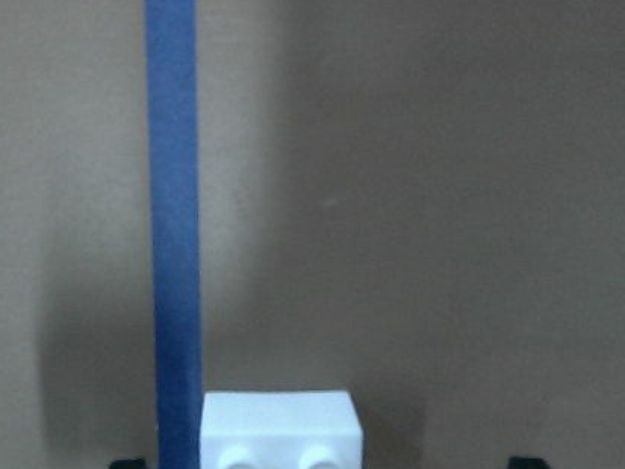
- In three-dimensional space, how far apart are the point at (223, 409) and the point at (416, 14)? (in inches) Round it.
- ~4 in.
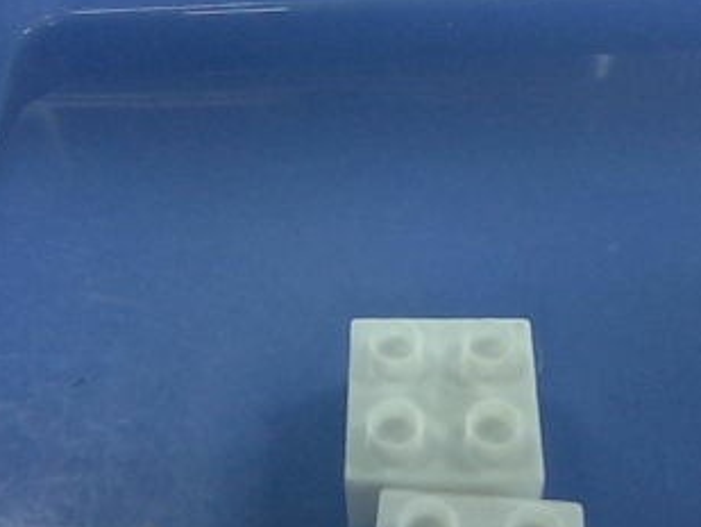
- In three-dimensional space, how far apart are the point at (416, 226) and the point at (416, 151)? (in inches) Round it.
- ~1 in.
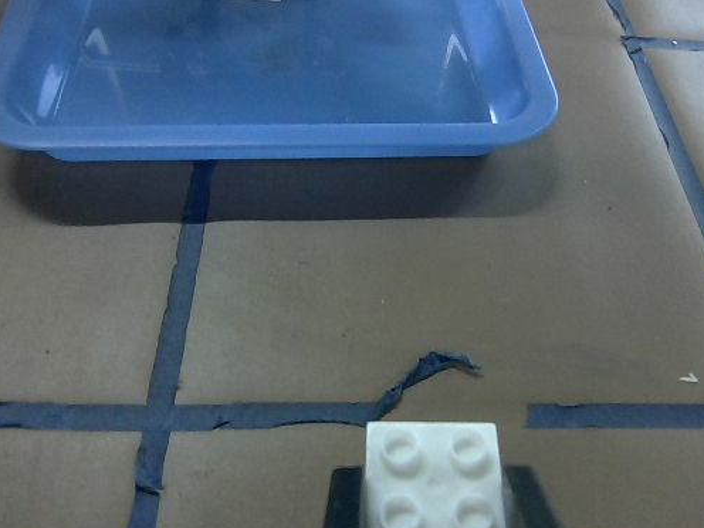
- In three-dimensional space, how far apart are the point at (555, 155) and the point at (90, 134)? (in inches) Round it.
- ~9 in.
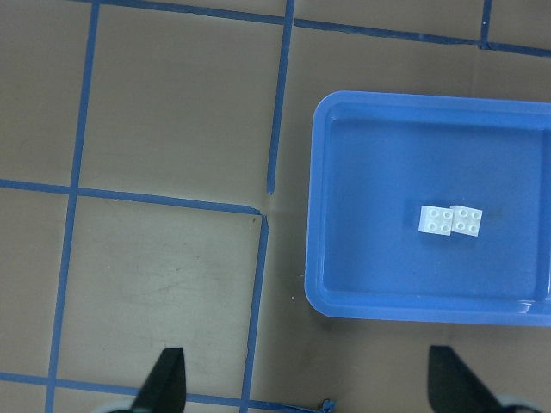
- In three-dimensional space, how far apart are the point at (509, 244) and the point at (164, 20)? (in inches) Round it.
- ~20 in.
